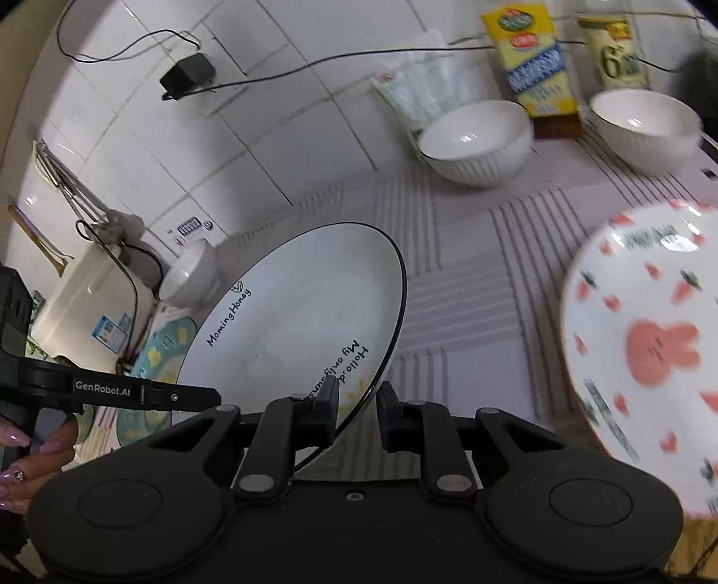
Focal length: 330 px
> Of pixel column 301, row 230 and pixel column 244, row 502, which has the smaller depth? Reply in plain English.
That's pixel column 244, row 502.
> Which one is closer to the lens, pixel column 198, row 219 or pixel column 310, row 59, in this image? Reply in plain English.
Pixel column 310, row 59 is nearer.
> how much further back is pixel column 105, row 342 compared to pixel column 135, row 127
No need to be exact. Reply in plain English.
Looks like 87 millimeters.
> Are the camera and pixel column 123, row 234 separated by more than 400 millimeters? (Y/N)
Y.
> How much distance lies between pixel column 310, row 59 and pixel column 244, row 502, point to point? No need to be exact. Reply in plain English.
Best guess: 434 millimeters.
